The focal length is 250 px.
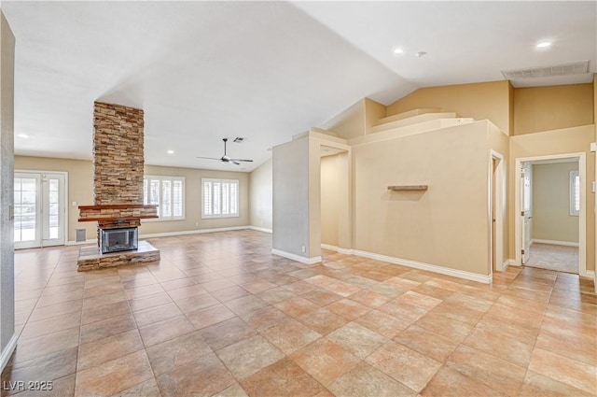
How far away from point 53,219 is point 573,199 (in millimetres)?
15213

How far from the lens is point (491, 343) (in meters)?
2.51

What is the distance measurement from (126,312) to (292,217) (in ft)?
11.6

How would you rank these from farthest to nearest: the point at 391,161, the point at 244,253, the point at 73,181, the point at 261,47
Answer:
the point at 73,181, the point at 244,253, the point at 391,161, the point at 261,47

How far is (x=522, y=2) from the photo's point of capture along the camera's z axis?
296cm

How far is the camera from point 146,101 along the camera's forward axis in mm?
5445

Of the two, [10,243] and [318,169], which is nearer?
[10,243]

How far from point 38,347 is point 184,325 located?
1.29m

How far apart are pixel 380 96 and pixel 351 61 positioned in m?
1.89

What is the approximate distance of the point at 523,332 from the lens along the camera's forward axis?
2727 millimetres

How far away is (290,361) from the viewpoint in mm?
2219

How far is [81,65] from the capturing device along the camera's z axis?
4012 mm

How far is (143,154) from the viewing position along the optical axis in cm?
599

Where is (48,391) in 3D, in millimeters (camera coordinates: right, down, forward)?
(-1851, 1427, 1883)

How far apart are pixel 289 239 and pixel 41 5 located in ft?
17.2

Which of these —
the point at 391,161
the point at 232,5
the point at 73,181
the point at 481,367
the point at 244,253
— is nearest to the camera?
the point at 481,367

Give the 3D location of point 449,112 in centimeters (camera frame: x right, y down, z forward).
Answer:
(338, -193, 572)

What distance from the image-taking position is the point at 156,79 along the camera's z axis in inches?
185

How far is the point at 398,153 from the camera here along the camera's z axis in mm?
5438

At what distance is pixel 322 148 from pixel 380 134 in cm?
139

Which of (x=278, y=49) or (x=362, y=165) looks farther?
(x=362, y=165)

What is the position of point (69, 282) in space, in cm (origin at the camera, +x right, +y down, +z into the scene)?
(-397, 145, 441)

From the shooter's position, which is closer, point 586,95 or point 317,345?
point 317,345
